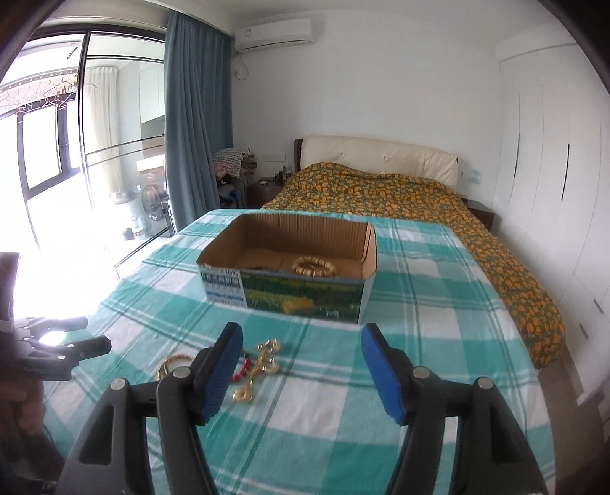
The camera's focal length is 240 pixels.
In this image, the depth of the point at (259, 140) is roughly 236.8 cm.
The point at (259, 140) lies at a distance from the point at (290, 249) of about 233.1 cm.
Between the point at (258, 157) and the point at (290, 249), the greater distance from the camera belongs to the point at (258, 157).
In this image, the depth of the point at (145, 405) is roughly 6.1 cm.
